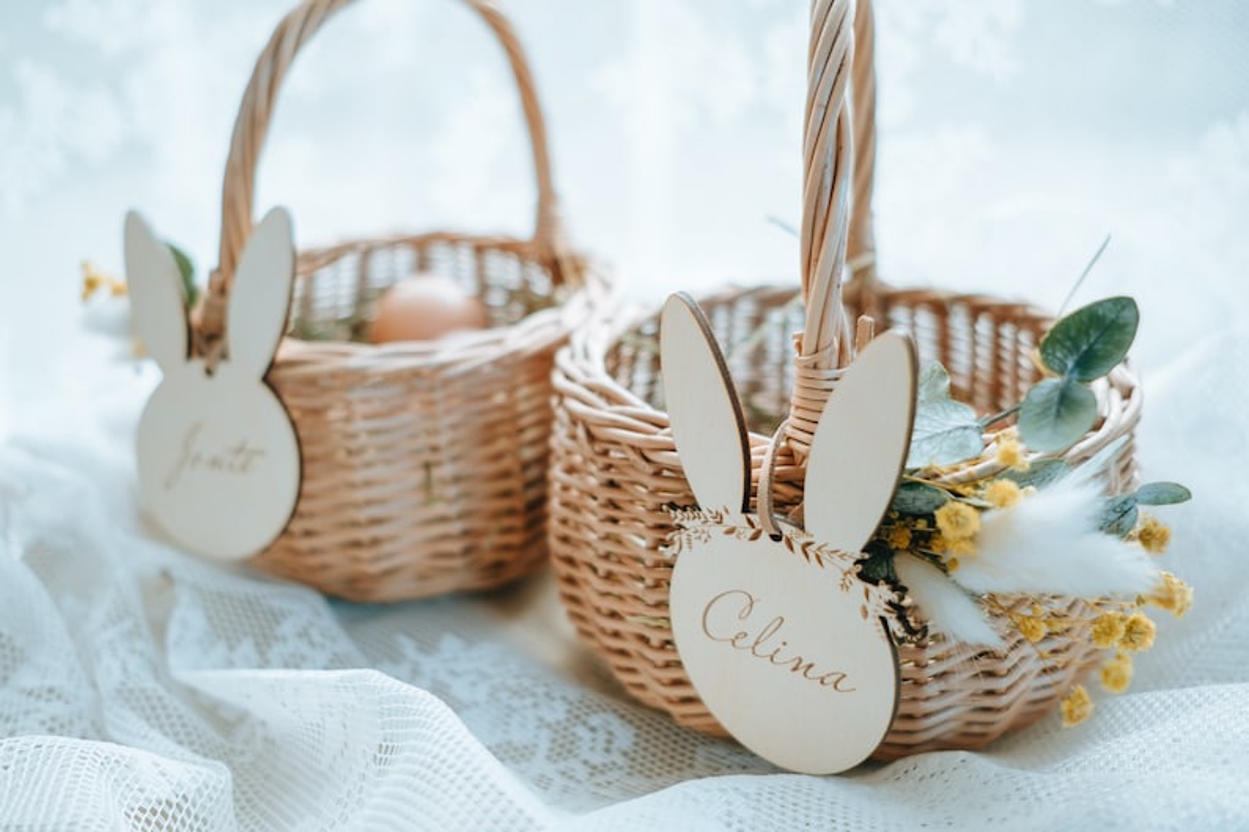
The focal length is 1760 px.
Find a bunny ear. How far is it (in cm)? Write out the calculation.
Pixel: (861, 444)
Opposite edges: (831, 544), (894, 332)
Size in the image = √((894 − 831)² + (544 − 332)²) = 221 px
Real size ≈ 6.9 cm
Depth = focal length × real size ÷ size in the image = 1760 × 6.9 ÷ 221 = 55.0 cm
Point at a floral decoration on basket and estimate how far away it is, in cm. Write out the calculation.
Pixel: (1032, 515)
Opposite edges: (1045, 335), (1067, 722)
Size in the image = √((1067 − 1045)² + (722 − 335)²) = 388 px
Real size ≈ 12.4 cm
Depth = focal length × real size ÷ size in the image = 1760 × 12.4 ÷ 388 = 56.2 cm
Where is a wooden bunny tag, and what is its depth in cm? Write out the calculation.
Pixel: (798, 582)
Opposite edges: (689, 299), (807, 771)
Size in the image = √((807 − 689)² + (771 − 299)²) = 487 px
Real size ≈ 16.0 cm
Depth = focal length × real size ÷ size in the image = 1760 × 16.0 ÷ 487 = 57.8 cm
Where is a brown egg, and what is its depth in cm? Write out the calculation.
Pixel: (425, 310)
Opposite edges: (373, 318), (482, 304)
Size in the image = √((482 − 373)² + (318 − 304)²) = 110 px
Real size ≈ 5.4 cm
Depth = focal length × real size ÷ size in the image = 1760 × 5.4 ÷ 110 = 86.4 cm
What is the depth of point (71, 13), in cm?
94.8
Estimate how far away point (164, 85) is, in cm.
101.1
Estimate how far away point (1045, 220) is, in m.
0.824
